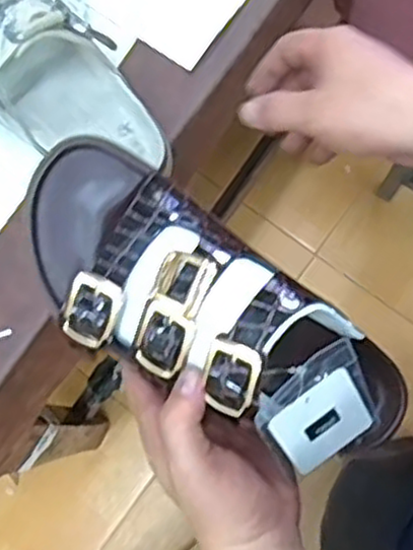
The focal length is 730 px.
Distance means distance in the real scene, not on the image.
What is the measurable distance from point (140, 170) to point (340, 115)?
0.378 ft

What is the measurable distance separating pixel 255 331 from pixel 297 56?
18.1 cm

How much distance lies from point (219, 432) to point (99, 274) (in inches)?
4.35

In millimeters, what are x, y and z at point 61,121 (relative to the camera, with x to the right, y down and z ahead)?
(-104, -111, 525)

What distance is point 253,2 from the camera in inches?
21.44

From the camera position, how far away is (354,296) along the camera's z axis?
4.148ft

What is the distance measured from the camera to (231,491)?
1.238 ft

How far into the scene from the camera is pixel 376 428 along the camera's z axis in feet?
1.414

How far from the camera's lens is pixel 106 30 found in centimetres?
54.9

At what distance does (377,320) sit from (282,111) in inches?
35.15

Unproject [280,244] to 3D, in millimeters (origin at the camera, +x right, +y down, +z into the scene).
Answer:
(131, -57, 1286)

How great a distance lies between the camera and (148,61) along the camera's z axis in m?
0.549

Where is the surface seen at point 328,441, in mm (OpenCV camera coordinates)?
(68, 91, 413)

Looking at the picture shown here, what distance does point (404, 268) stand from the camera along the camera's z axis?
1.229 meters

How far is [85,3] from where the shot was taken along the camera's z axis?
0.547 meters

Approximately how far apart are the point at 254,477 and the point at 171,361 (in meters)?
0.076

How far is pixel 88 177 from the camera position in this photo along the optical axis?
41.1 cm

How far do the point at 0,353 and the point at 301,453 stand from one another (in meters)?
0.229
